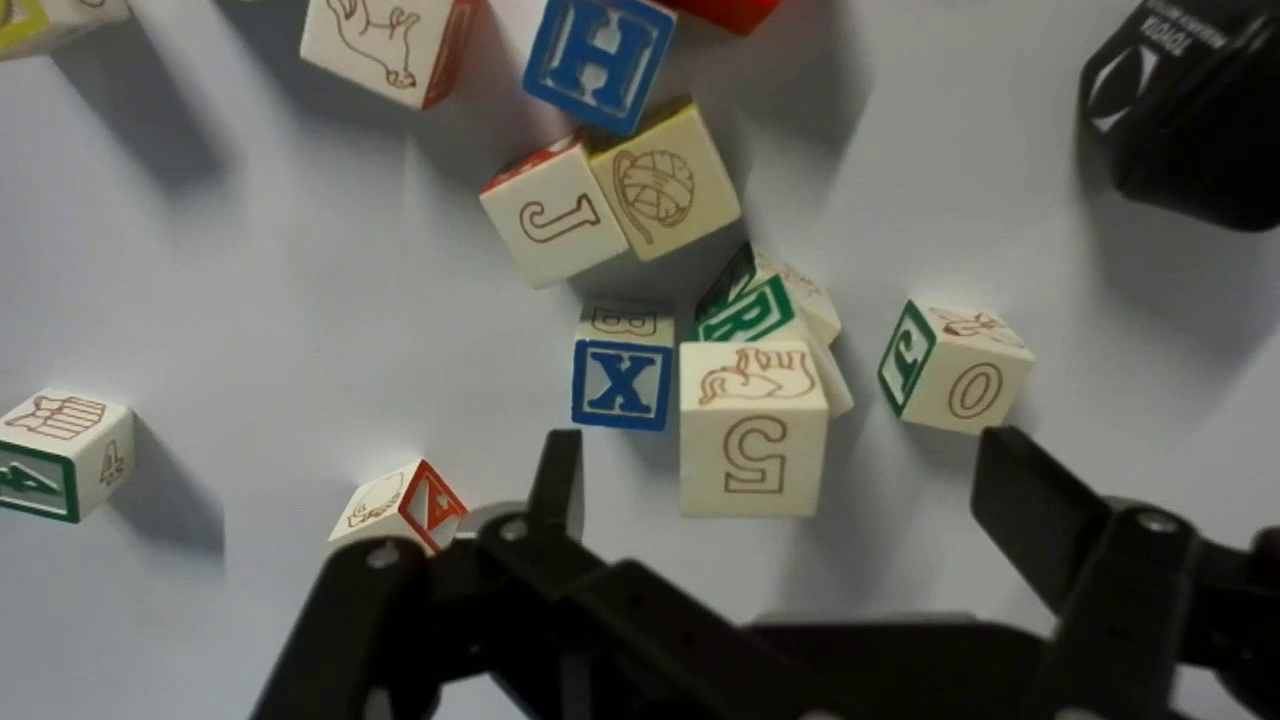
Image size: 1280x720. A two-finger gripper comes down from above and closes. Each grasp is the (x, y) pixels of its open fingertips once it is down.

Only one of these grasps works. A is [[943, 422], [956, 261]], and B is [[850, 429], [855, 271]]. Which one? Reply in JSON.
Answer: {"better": "A", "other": "slips"}

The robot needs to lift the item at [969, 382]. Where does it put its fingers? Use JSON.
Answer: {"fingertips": [[858, 423], [1051, 290]]}

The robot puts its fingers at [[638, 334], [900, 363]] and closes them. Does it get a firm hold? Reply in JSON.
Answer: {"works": true}

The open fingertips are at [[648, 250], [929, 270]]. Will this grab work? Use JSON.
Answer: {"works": false, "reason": "misses"}

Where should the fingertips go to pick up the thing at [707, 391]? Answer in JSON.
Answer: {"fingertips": [[632, 406], [888, 353]]}

